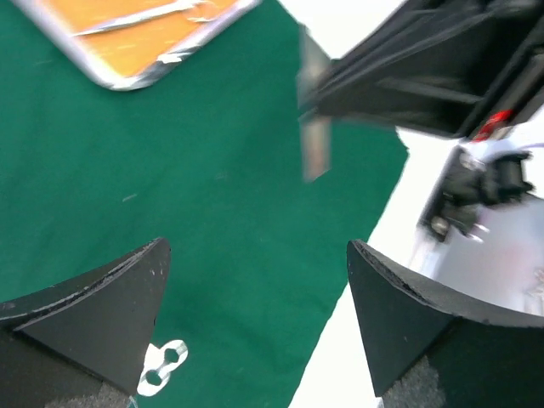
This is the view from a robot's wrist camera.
What distance separates the small rounded-rectangle steel tray at pixel (128, 81) from the camera? No need to be exact.
=> About 35 centimeters.
What's the camera's distance to pixel (120, 244)? No need to be exact.
=> About 34 centimeters.
What's the distance from my viewpoint to pixel (166, 137)? No need to be exact.
=> About 38 centimeters.
What is the depth value of pixel (466, 361)? No need to be exact.
=> About 6 centimeters.
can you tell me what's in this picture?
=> a gripper's dark fingers reach over a green cloth with a metal tool's looped handles near the left finger, a shiny-edged tray holding another metal tool at the top left, and a blurry black robotic gripper or tool at the upper right.
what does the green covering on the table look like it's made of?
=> it looks like it's made of fabric.
